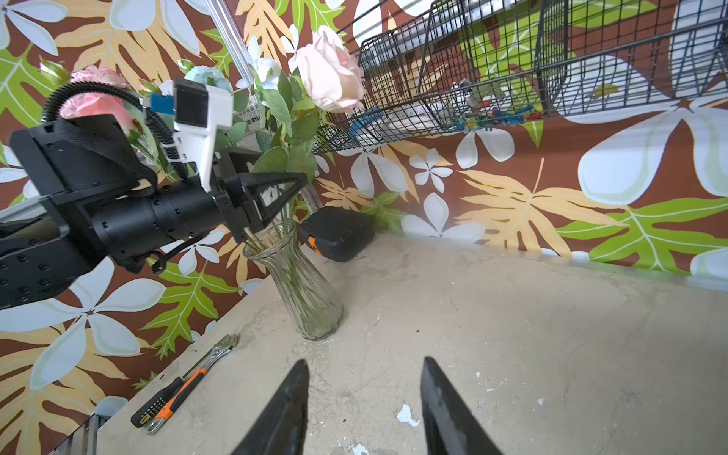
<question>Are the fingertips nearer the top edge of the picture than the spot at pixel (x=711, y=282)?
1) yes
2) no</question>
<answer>2</answer>
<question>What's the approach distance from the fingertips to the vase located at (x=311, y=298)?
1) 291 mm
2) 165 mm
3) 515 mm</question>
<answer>1</answer>
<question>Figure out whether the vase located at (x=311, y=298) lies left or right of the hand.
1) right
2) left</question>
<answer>2</answer>
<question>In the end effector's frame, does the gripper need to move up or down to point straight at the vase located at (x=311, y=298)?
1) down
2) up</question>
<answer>1</answer>
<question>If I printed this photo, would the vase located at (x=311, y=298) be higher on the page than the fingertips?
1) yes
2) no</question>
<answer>1</answer>
